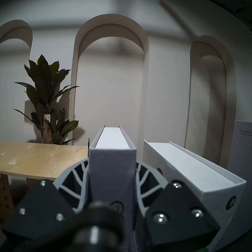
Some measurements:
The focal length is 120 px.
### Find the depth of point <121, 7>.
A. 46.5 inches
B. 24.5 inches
A.

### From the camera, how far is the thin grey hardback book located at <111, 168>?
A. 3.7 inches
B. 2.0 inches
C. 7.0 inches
A.

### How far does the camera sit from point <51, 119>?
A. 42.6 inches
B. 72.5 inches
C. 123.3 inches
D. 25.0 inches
A.

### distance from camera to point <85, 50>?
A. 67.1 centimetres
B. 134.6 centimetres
B.

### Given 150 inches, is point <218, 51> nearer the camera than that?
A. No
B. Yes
B.

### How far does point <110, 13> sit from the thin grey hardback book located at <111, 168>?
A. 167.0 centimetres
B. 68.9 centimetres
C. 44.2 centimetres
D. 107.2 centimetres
A.

